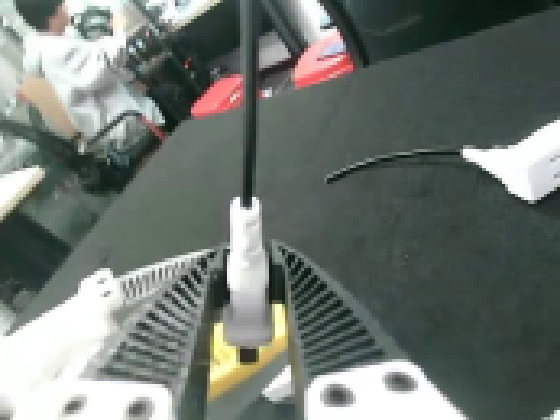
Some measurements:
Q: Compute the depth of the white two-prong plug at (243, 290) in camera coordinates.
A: around 12.0 centimeters
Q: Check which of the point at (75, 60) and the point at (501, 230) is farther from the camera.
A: the point at (75, 60)
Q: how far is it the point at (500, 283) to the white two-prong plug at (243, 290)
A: around 16.0 centimeters
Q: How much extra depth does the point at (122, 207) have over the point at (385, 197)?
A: around 35.0 centimeters
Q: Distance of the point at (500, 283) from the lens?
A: around 21.3 centimeters
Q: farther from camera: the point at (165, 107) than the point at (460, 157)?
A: yes
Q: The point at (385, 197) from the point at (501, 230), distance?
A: around 9.2 centimeters
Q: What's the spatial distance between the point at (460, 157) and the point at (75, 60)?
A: around 177.7 centimeters
